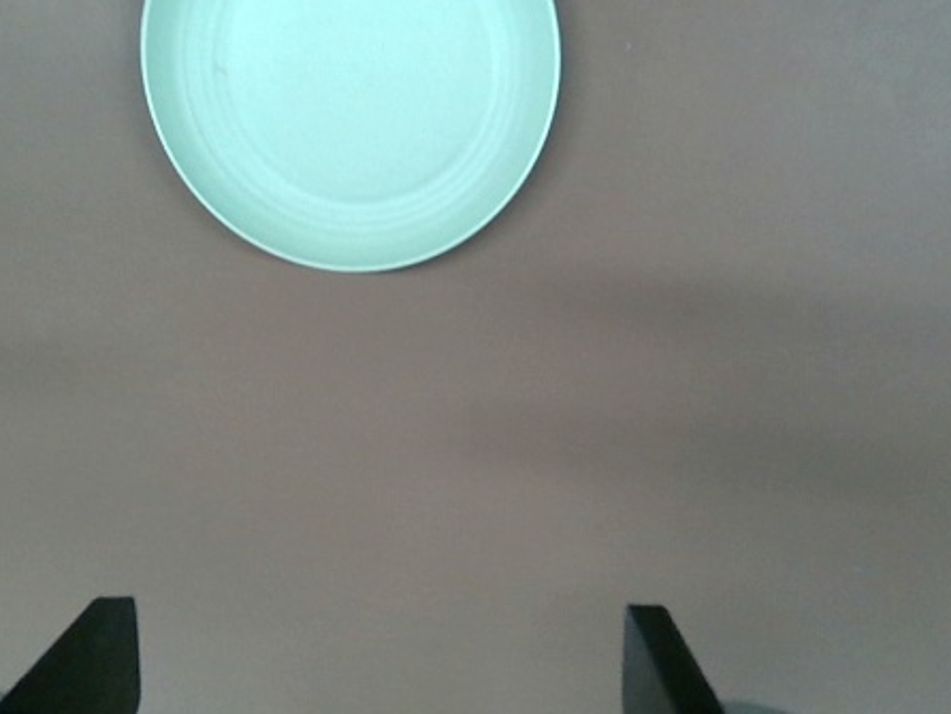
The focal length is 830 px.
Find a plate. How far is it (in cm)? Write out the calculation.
Location: (348, 43)
Edges: (141, 51), (559, 51)
Size in pixels = 559 - 141 = 418 px
True size ≈ 22.6 cm
Distance = focal length · true size / size in pixels = 830 · 22.6 / 418 = 44.9 cm
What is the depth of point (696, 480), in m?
0.528
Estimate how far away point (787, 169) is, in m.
0.477
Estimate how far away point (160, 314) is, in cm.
50.4
